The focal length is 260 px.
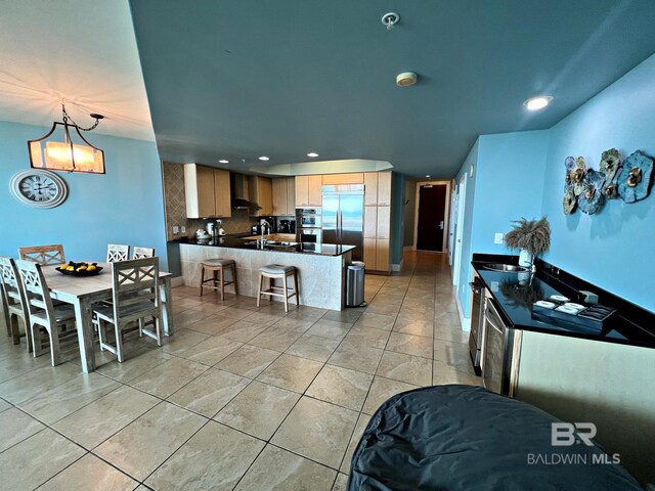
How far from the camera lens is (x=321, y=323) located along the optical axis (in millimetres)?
3432

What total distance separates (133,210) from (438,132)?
189 inches

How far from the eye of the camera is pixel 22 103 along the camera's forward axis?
281 centimetres

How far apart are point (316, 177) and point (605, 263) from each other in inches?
206

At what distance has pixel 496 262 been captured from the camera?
3.00 m

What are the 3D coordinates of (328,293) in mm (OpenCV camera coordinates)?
(8, 712, 3941)

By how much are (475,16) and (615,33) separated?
0.72 m

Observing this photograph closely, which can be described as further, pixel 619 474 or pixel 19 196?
pixel 19 196

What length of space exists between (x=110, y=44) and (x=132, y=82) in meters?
0.59

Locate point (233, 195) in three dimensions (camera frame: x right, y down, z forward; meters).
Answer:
(-2.18, -1.16, 6.14)

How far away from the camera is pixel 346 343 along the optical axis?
293 centimetres

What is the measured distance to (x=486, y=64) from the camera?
153cm

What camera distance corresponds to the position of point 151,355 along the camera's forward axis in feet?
8.70

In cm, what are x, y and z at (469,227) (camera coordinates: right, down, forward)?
(182, -23, 338)

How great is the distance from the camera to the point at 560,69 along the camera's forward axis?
1.56 m

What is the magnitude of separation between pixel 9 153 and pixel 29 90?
159cm

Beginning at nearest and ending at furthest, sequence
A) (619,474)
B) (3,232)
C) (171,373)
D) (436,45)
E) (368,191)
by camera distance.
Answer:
(619,474), (436,45), (171,373), (3,232), (368,191)

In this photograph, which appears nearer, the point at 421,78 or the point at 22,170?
the point at 421,78

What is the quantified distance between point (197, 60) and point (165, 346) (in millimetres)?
2706

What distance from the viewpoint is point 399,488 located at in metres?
0.78

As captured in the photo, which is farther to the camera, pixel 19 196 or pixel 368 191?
pixel 368 191

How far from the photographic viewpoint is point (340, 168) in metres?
6.00

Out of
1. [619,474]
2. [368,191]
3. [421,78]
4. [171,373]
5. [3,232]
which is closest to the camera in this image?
[619,474]
